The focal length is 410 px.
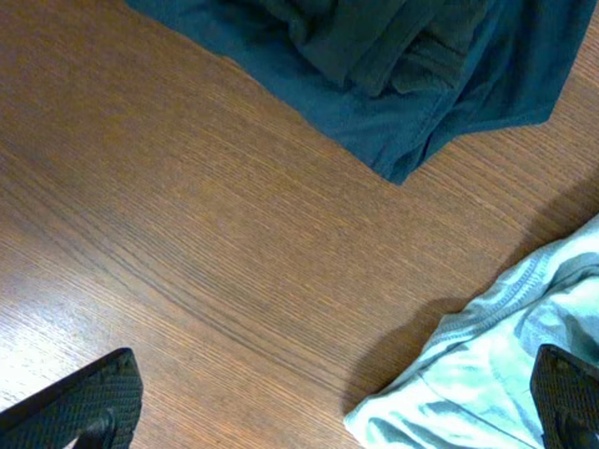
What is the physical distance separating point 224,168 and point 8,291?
0.181 m

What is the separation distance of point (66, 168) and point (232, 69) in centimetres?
13.4

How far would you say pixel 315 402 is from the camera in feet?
0.940

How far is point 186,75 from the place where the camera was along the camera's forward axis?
0.906 feet

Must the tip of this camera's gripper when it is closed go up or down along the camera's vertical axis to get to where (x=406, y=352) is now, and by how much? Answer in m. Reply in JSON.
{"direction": "down", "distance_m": 0.055}

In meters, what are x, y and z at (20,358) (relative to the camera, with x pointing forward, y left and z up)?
(0.313, 0.201, -0.097)

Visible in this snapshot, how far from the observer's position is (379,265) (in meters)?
0.271

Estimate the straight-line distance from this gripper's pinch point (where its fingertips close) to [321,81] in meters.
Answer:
0.166

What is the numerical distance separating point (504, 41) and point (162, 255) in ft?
0.853

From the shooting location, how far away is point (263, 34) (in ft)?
0.724

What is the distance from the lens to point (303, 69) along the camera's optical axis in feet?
0.719

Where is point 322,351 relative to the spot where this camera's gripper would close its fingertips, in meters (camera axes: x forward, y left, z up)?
(0.187, -0.008, -0.054)

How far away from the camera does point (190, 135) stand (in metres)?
0.280

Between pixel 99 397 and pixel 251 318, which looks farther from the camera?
pixel 251 318

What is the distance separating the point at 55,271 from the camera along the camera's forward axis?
30.2 centimetres

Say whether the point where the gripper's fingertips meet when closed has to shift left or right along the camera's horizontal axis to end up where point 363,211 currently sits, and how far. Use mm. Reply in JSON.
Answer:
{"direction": "right", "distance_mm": 35}

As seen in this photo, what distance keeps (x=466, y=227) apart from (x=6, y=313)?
330 mm

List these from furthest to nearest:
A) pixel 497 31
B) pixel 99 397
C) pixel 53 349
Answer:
pixel 53 349
pixel 497 31
pixel 99 397

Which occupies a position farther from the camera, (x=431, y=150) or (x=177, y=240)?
(x=177, y=240)

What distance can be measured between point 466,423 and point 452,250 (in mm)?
117

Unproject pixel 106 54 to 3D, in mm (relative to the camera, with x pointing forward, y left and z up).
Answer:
(282, 127, 114)

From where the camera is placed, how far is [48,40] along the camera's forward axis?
0.286 metres

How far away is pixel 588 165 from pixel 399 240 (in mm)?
133

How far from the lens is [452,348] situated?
10.24 inches

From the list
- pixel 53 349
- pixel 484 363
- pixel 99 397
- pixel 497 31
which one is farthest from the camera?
pixel 53 349

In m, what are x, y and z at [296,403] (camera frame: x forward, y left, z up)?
(0.288, 0.002, -0.127)

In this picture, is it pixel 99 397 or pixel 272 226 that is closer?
pixel 99 397
